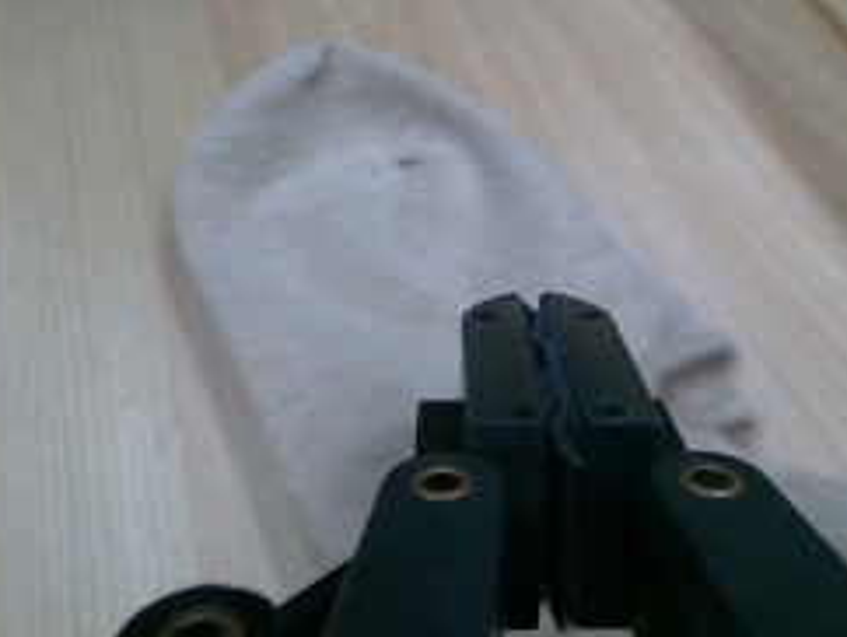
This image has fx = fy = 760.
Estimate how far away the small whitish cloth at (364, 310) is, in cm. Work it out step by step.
Physical size ~ 8.4 cm
Edge pixels: (238, 365), (594, 210)
Apparent size = sqrt((594 - 238)**2 + (365 - 210)**2) = 388 px
Depth = focal length * physical size / apparent size = 760 * 8.4 / 388 = 16.5 cm
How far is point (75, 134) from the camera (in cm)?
19.2
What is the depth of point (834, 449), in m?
0.15
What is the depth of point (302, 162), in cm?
17.6
